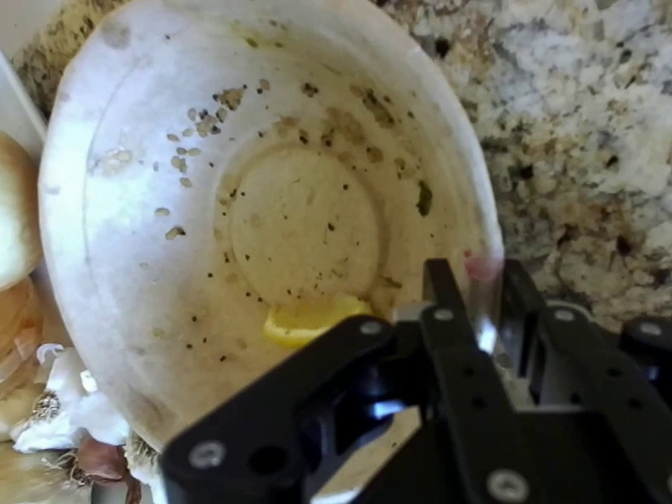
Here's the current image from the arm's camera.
Question: For this image, determine the depth of point 565,402.
Answer: 0.101 meters

Question: depth from camera for point 215,243
Answer: 0.247 meters

Question: What is the depth separation between point 311,369 and point 326,246, the farther of the two?
Answer: 0.130 meters

Question: Say the depth of point 661,153.
Answer: 0.179 meters

